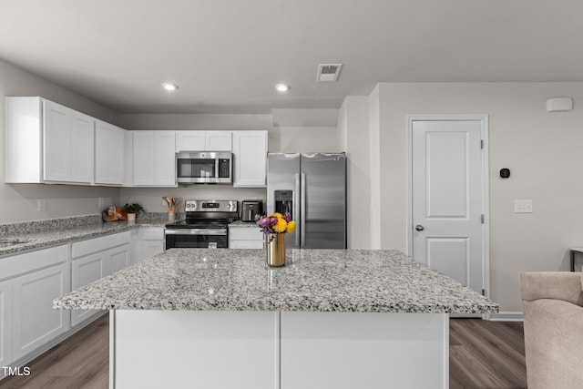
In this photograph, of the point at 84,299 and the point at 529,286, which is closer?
the point at 84,299

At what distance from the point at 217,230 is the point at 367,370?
2838 mm

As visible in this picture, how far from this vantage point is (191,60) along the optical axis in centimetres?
276

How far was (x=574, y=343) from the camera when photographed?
1.50m

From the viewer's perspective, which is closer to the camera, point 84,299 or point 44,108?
point 84,299

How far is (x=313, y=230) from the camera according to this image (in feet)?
12.1

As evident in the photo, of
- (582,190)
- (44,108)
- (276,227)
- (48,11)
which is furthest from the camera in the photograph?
(582,190)

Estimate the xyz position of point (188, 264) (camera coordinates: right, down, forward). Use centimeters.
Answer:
(-55, 38, 167)

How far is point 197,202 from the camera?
4.40 metres

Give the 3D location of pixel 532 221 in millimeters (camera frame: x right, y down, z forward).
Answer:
(2540, 288, 3291)

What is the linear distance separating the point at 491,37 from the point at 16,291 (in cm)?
395

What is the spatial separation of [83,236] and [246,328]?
7.62ft

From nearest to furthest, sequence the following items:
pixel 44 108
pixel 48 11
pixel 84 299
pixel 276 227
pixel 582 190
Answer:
pixel 84 299 → pixel 276 227 → pixel 48 11 → pixel 44 108 → pixel 582 190

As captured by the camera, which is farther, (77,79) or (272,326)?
(77,79)

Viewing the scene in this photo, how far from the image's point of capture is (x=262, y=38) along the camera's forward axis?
237 cm

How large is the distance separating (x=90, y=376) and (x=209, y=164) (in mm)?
2586

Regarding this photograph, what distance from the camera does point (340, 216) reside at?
366 centimetres

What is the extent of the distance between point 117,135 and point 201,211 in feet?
4.71

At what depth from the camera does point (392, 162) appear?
3.33 meters

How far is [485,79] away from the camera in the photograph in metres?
3.22

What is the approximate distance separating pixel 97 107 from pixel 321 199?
3.16 metres

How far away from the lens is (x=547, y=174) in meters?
3.29

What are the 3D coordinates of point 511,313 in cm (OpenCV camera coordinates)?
(231, 125, 327)
